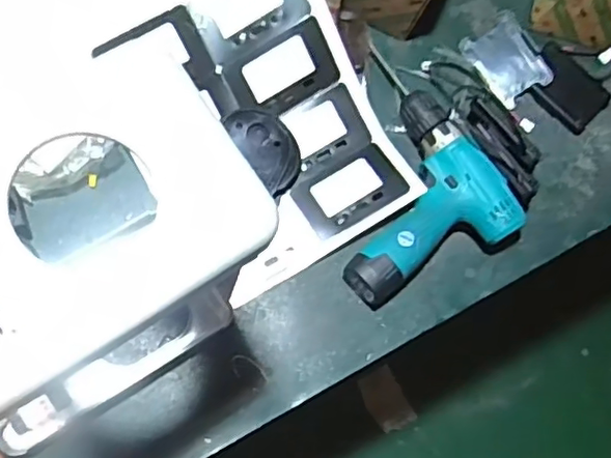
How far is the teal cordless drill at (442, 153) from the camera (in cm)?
65.8
